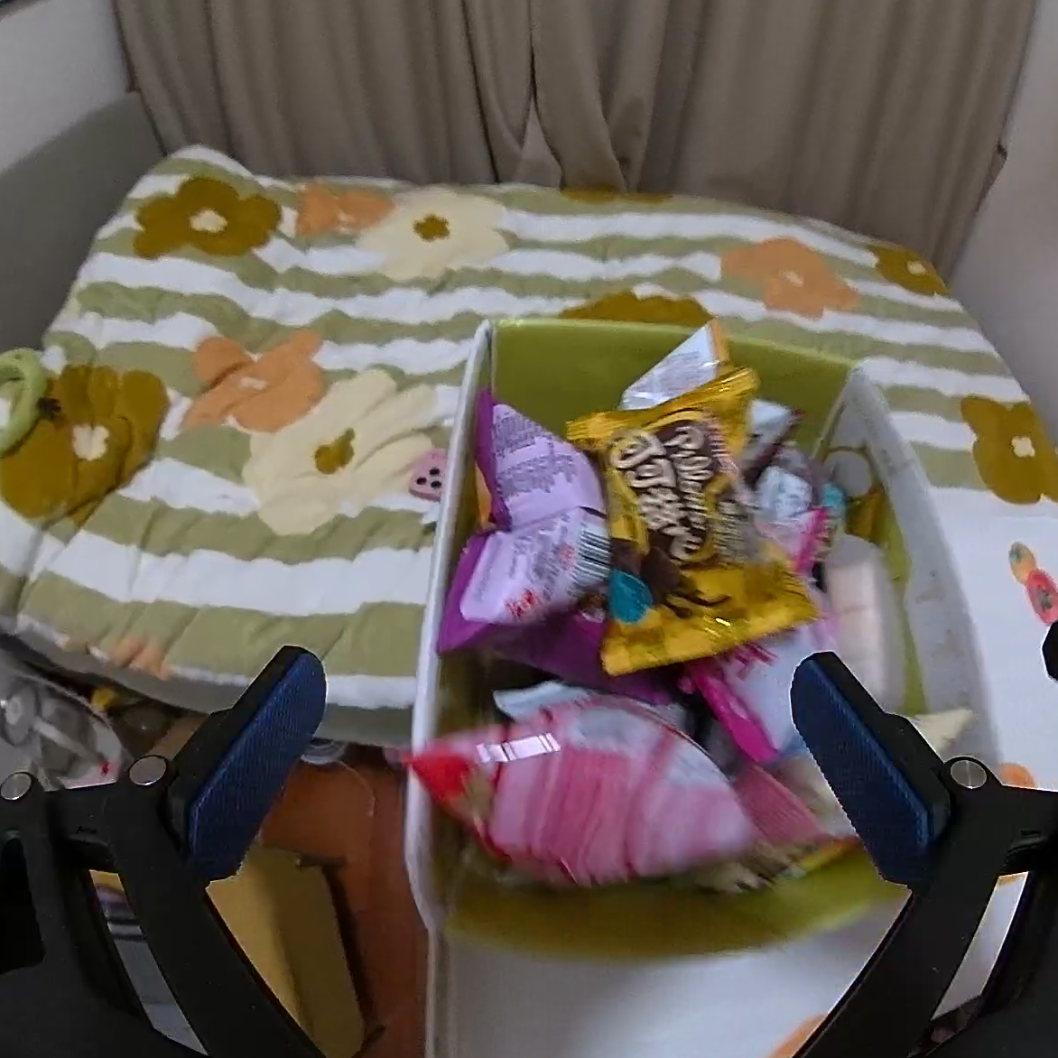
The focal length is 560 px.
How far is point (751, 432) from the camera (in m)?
0.237
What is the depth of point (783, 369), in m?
0.340
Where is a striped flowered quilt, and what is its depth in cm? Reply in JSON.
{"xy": [207, 496], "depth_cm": 58.2}
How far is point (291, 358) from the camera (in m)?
0.732
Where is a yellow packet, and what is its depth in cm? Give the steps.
Location: (698, 581)
Edge pixels: (650, 408), (714, 654)
Apparent size = √((714 - 650)² + (654 - 408)²) = 254 px
Physical size ≈ 10.3 cm
Depth = focal length · physical size / apparent size = 560 · 10.3 / 254 = 22.7 cm
